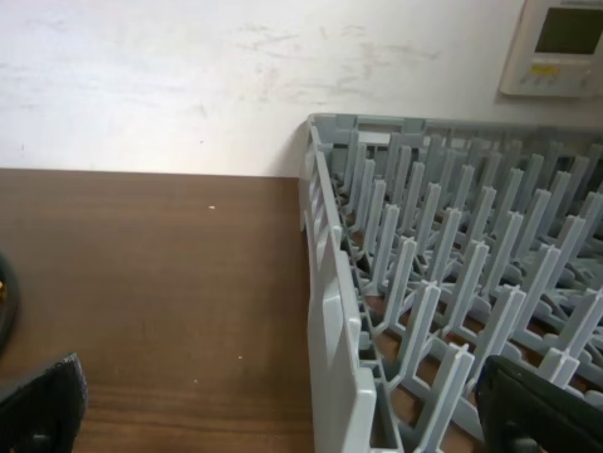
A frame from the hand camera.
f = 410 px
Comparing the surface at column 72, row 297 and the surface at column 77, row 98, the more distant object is the surface at column 77, row 98.
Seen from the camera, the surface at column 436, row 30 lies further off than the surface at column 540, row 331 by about 171 millimeters.
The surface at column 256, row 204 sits 536 millimeters from the camera.
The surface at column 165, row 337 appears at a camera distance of 324 millimeters.
